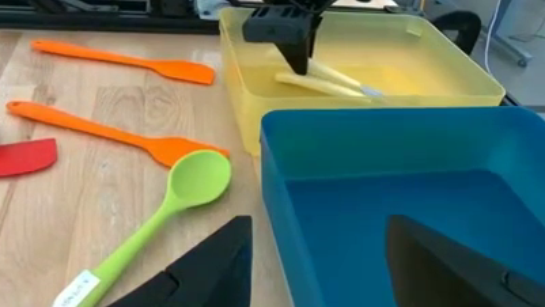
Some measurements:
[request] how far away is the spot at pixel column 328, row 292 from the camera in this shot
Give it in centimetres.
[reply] 29.8 cm, roughly.
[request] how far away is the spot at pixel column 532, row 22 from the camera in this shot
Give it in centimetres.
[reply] 330.1 cm, roughly.
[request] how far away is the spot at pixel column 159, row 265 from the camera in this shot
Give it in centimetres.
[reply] 29.5 cm, roughly.
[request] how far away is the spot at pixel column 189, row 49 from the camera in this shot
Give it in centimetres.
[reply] 53.4 cm, roughly.
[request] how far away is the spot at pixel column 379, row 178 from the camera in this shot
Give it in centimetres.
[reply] 39.3 cm, roughly.
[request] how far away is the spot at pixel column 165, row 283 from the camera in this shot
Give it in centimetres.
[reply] 6.9 cm, roughly.
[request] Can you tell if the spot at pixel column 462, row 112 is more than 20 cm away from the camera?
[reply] Yep
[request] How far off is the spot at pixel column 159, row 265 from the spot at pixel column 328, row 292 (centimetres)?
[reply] Around 11.5 cm, point to point.
